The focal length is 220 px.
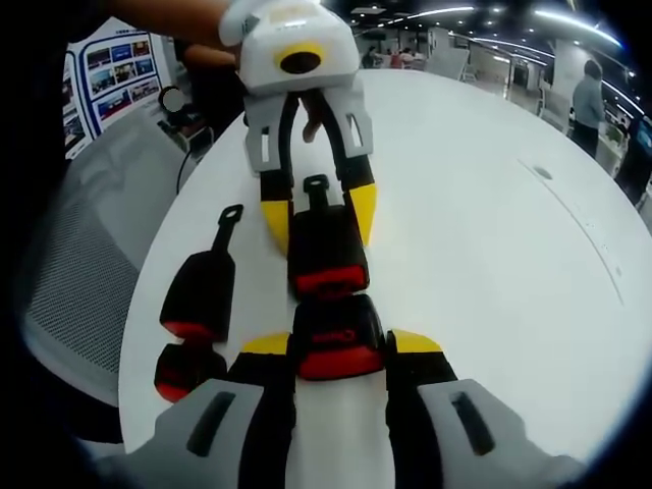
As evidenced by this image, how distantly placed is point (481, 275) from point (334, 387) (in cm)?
13.4

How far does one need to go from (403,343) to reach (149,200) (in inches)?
15.99

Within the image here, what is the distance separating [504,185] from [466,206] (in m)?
0.09

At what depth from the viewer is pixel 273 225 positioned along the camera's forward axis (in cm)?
16.2

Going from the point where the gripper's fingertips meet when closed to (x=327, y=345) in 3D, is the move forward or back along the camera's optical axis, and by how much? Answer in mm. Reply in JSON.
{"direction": "back", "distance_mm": 23}

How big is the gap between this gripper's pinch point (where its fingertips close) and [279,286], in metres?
0.06

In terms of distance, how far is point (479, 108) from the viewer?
44.8 centimetres

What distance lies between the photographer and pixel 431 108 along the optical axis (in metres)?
0.42

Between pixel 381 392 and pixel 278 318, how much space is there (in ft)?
0.28

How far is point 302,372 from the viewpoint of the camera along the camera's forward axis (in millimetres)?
99

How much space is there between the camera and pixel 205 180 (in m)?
0.30

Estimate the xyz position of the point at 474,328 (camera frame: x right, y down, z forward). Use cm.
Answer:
(9.6, 5.9, 11.4)

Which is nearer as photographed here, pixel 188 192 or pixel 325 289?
pixel 325 289

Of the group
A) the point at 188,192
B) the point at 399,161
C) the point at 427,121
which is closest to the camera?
the point at 399,161

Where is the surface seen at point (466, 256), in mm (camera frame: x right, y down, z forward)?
(110, 12, 153)

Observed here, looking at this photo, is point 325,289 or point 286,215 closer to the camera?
point 325,289

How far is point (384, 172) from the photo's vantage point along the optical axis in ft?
0.79

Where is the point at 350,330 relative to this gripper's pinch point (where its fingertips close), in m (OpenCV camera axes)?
(0.006, -0.014, -0.018)

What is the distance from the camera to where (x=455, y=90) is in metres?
0.60

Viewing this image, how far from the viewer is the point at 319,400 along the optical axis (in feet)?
0.33

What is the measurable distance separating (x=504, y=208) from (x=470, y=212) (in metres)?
0.05

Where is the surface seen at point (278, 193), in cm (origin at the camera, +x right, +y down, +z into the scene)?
(-3.9, -3.6, 15.3)

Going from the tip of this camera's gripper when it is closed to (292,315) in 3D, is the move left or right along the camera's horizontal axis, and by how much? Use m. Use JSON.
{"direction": "left", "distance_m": 0.031}

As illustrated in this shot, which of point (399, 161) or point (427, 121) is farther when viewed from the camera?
point (427, 121)

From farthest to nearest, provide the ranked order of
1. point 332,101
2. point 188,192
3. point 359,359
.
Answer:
point 188,192 > point 332,101 > point 359,359

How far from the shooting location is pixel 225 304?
0.14 m

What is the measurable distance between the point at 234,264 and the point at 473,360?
0.652 feet
